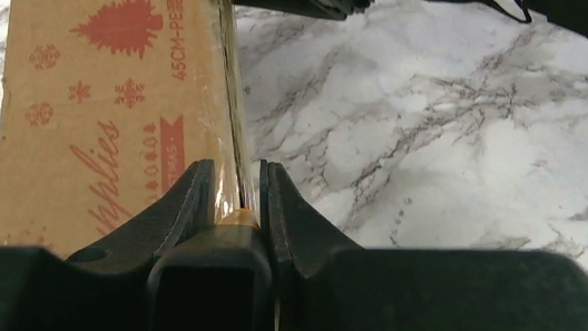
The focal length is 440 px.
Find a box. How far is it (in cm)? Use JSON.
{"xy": [123, 77], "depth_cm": 26.2}
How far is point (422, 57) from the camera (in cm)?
40.9
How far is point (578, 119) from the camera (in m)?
0.388
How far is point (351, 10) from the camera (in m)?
0.279
